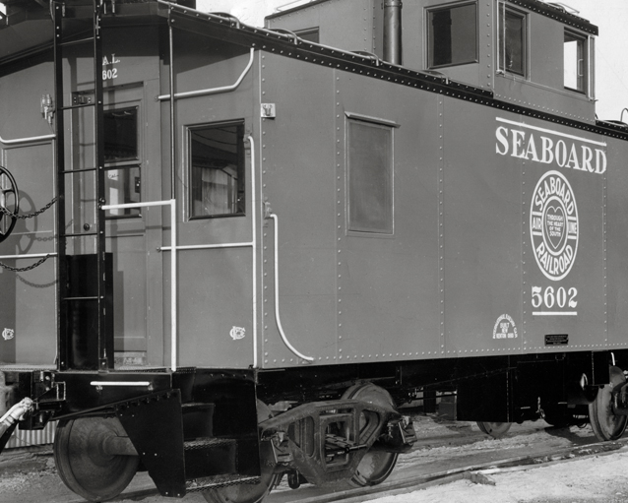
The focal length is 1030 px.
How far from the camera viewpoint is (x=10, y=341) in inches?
334

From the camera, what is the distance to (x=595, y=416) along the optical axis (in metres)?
11.9

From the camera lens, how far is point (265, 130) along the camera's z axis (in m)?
7.26

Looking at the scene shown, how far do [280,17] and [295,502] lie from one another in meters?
5.62

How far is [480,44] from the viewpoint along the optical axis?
384 inches

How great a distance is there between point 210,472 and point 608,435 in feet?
21.8

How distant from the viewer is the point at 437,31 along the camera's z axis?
10128 mm

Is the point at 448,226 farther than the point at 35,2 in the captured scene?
Yes

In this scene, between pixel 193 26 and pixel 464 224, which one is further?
pixel 464 224

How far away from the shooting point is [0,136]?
8.65 meters

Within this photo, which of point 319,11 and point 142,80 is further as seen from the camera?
point 319,11

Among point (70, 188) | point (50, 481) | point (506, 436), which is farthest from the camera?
point (506, 436)

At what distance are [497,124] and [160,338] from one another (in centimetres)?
398

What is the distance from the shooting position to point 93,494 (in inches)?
319

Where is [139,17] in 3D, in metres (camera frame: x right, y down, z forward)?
(-1.18, -1.59, 6.93)

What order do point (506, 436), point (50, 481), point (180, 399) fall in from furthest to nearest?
1. point (506, 436)
2. point (50, 481)
3. point (180, 399)

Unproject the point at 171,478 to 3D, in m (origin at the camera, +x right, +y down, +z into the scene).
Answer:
(-0.92, 1.46, 6.67)

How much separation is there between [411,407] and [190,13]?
14.5ft

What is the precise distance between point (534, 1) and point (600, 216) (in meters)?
2.43

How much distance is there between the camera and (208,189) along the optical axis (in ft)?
24.7

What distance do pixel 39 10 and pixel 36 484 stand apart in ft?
14.6

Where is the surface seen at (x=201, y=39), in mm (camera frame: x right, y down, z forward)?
(-827, -1554, 7505)

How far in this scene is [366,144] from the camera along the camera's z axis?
8.19 metres
